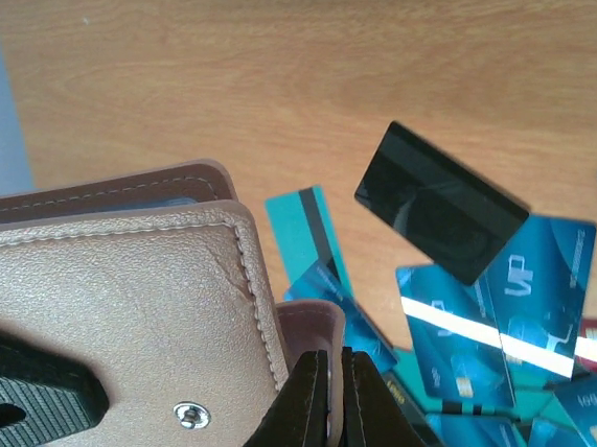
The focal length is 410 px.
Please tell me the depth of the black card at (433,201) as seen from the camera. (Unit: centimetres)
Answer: Around 22.0 centimetres
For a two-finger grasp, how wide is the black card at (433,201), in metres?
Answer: Around 0.052 metres
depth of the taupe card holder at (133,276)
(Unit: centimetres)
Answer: Around 7.7 centimetres
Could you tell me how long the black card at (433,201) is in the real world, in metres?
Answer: Around 0.084 metres
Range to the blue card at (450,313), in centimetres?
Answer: Around 23.2 centimetres
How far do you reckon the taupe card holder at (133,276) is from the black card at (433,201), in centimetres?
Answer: Around 17.1 centimetres
